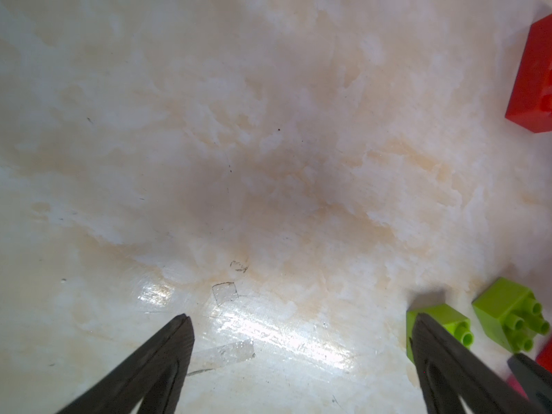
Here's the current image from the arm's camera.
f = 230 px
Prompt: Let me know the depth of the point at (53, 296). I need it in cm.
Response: Roughly 12 cm

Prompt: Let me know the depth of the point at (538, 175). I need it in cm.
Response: Roughly 15 cm

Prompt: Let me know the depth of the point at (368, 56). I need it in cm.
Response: Roughly 13 cm

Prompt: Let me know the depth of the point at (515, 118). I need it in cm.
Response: Roughly 14 cm

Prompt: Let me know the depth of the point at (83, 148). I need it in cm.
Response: Roughly 12 cm

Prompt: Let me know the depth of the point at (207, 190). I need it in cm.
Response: Roughly 13 cm

